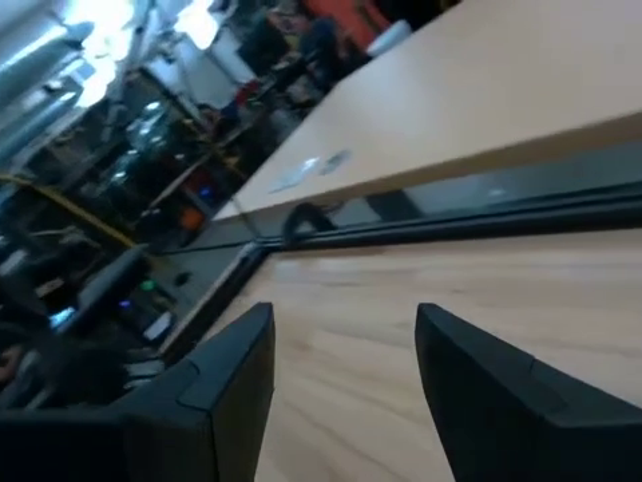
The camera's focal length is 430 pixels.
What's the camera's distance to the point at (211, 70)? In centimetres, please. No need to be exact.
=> Approximately 428 cm
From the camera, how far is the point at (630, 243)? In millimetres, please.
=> Approximately 301 mm
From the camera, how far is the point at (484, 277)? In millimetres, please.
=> Approximately 376 mm
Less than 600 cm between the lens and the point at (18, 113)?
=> Yep
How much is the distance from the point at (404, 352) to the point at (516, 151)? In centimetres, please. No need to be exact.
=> Approximately 22 cm
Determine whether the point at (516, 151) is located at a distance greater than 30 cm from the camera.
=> Yep
